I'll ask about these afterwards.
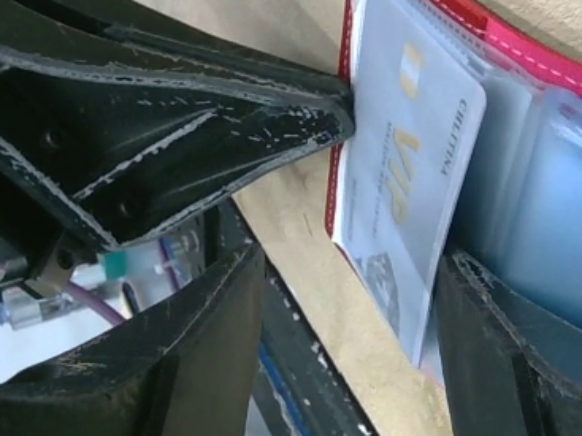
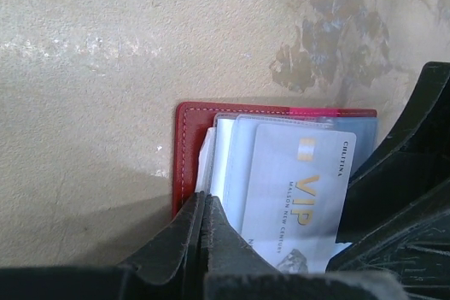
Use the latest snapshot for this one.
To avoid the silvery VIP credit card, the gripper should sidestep left.
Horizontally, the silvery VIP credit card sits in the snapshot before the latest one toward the right.
